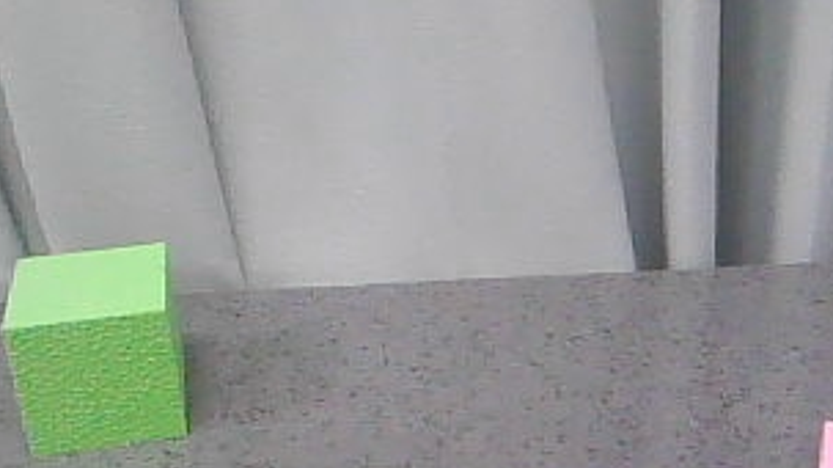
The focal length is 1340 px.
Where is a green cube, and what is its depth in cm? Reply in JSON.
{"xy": [94, 345], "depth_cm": 52.7}
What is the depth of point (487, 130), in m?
0.646
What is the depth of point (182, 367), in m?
0.576
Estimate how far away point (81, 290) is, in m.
0.540
